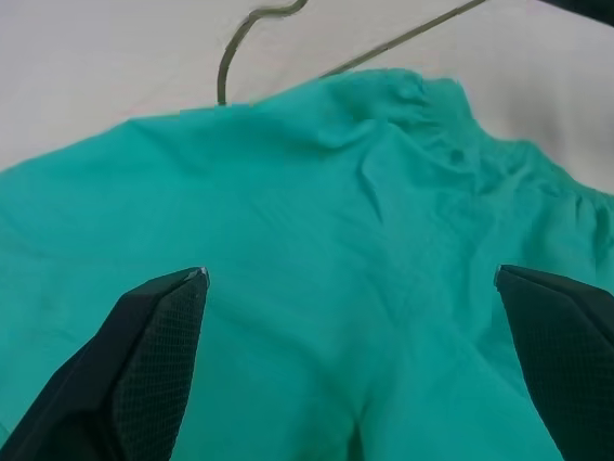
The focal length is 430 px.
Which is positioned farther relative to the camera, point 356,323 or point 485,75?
point 485,75

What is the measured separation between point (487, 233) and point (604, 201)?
0.109 m

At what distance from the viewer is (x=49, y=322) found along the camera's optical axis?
0.566 ft

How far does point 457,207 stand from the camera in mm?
268

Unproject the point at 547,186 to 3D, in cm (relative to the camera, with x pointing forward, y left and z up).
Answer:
(29.0, -16.7, 3.1)

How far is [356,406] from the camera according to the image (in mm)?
169

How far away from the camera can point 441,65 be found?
0.390 m

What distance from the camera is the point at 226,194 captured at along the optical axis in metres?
0.232

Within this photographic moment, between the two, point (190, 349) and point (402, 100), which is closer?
point (190, 349)

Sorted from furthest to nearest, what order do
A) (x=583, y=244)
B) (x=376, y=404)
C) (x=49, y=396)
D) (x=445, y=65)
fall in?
(x=445, y=65), (x=583, y=244), (x=376, y=404), (x=49, y=396)

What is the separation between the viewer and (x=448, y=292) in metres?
0.224

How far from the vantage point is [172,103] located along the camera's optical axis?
279 millimetres

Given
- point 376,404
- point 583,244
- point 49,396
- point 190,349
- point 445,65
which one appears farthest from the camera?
point 445,65

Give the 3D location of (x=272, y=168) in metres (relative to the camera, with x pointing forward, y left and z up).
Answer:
(0.251, 0.020, 0.036)

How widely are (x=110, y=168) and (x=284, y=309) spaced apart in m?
0.121

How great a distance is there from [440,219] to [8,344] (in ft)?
0.735

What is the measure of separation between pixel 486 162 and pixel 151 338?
0.909 ft

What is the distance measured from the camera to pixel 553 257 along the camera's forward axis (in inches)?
9.68

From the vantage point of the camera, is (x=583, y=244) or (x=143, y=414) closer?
(x=143, y=414)

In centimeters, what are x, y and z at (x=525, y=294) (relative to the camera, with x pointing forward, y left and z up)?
(9.0, -4.7, -1.4)

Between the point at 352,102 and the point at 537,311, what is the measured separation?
23.8cm

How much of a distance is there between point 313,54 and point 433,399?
0.941 feet

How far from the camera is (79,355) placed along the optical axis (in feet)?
0.219
